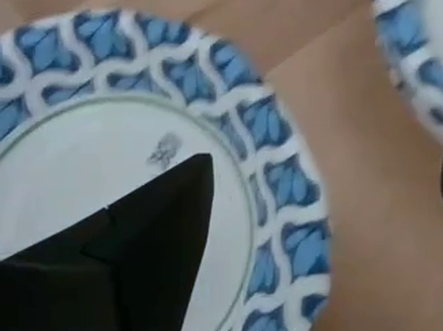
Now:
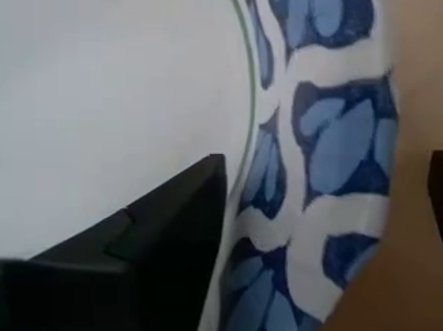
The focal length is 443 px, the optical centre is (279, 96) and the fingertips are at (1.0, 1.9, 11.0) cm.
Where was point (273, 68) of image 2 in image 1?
[267, 215]
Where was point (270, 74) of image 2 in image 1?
[265, 218]
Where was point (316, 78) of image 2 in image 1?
[294, 220]
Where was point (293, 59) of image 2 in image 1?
[280, 211]
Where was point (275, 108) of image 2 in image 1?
[268, 237]
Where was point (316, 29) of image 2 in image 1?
[294, 197]
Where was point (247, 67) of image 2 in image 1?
[248, 218]
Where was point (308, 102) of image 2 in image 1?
[290, 232]
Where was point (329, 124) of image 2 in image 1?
[300, 242]
